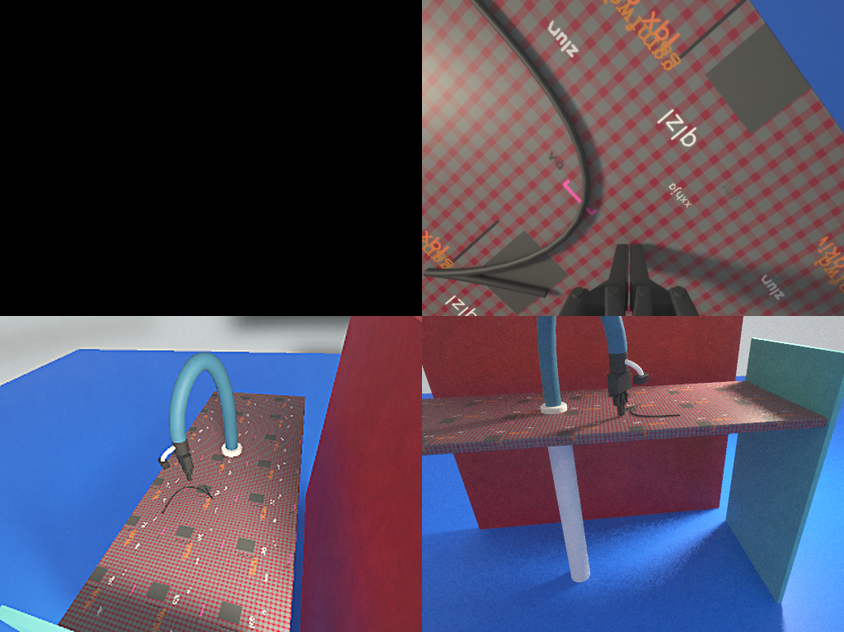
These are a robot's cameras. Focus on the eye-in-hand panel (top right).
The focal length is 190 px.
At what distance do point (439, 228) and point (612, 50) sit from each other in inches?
6.45

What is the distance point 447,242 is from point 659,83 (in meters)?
0.176

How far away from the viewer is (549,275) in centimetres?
13.1

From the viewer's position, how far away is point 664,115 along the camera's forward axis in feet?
0.358

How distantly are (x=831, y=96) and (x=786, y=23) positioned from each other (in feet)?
1.260

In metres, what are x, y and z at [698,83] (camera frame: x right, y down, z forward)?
(0.037, -0.042, 0.105)

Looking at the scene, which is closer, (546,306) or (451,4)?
(451,4)

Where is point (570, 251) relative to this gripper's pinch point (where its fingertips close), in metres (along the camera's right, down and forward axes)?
(-0.039, 0.001, 0.006)

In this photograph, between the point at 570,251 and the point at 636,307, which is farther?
the point at 570,251

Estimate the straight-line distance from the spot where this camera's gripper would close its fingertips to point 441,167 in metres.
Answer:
0.133

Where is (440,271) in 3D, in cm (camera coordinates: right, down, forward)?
(-13.3, 7.8, 13.0)

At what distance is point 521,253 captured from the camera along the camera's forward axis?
0.129 metres

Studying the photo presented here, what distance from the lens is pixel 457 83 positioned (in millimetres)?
111

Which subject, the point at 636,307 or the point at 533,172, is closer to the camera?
the point at 636,307

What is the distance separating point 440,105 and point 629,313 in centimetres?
18.3

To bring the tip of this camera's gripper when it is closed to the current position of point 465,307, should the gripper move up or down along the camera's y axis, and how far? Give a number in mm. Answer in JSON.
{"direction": "down", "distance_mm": 47}

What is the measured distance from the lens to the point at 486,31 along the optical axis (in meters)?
0.106

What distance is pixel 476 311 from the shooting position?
0.139m

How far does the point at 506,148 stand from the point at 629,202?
0.273 feet

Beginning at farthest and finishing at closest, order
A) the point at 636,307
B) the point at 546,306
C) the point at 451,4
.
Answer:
the point at 546,306 → the point at 451,4 → the point at 636,307

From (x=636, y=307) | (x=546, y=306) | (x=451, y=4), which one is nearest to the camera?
(x=636, y=307)

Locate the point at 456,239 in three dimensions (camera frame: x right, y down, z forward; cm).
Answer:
(-12.1, 5.6, 12.9)

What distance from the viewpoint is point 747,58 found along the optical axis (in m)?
0.102

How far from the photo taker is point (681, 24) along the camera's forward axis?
101 millimetres

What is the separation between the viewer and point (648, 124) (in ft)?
0.362

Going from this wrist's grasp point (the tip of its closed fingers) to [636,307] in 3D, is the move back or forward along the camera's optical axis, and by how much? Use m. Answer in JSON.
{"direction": "back", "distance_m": 0.048}
